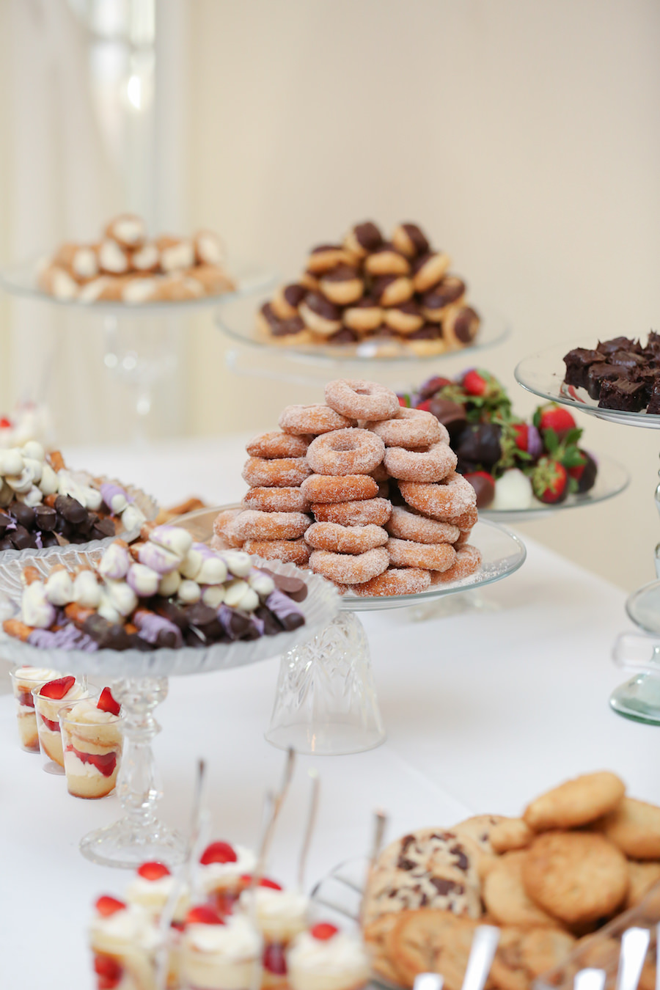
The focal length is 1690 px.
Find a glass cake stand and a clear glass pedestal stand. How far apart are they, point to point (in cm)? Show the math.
Glass cake stand: pixel (345, 658), depth ≈ 144.6 cm
Clear glass pedestal stand: pixel (138, 786), depth ≈ 126.5 cm
Offset in the image plane ≈ 17.5 cm
Depth offset = 144.6 - 126.5 = 18.1 cm
Total distance = sqrt(offset in the image plane^2 + depth offset^2) = sqrt(17.5^2 + 18.1^2) = 25.2 cm
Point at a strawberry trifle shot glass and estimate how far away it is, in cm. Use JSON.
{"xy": [91, 744], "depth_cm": 131.6}
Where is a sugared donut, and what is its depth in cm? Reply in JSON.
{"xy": [395, 583], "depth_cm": 135.9}
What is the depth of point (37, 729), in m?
1.40
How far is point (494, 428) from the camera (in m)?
1.77
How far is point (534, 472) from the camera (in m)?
1.78
